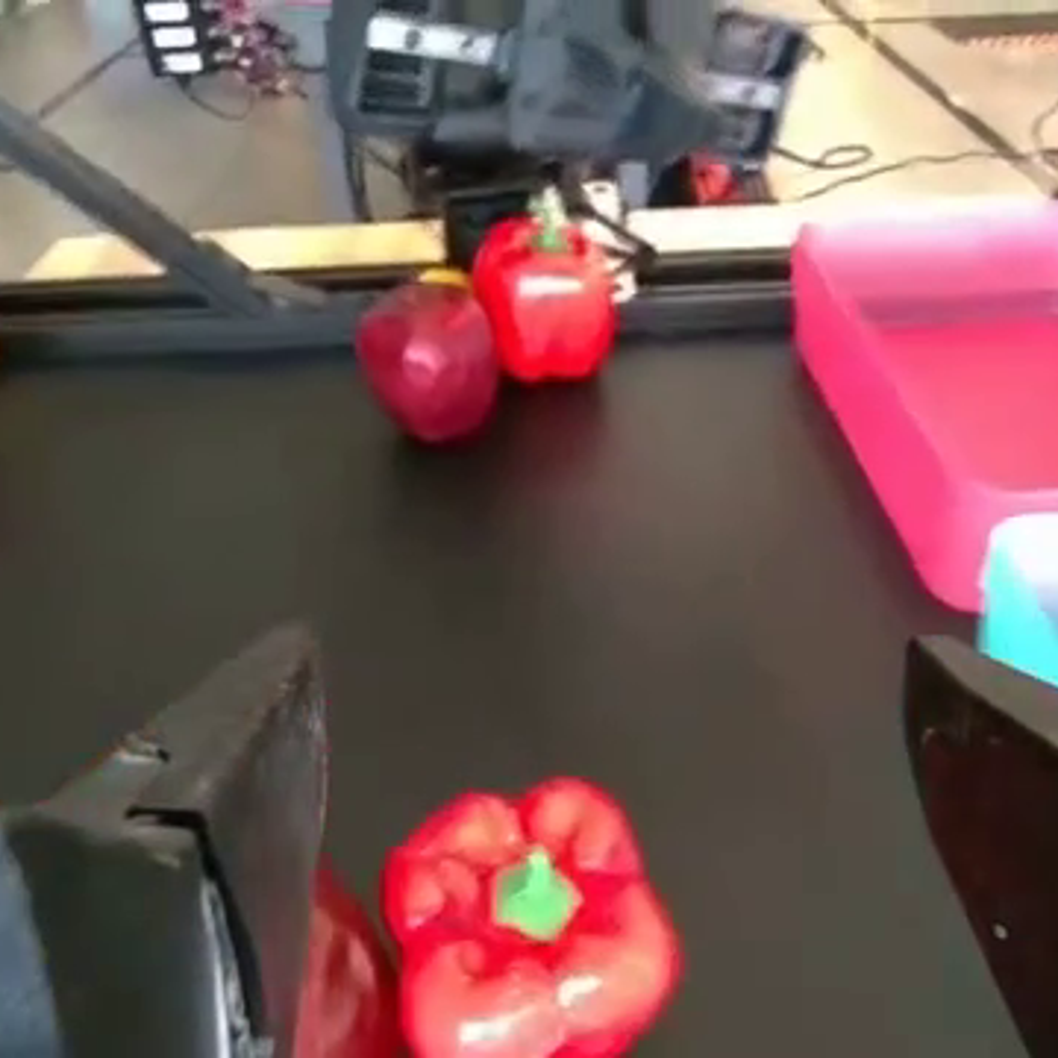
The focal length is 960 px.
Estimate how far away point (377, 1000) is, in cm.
21.1
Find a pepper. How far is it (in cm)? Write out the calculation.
Pixel: (521, 900)
Edges: (399, 946), (661, 906)
Size in pixels = √((661 - 399)² + (946 - 906)²) = 265 px
Actual size ≈ 6.1 cm
Depth = focal length × actual size / size in pixels = 960 × 6.1 / 265 = 22.1 cm
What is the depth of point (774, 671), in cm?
36.1
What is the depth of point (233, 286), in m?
0.56
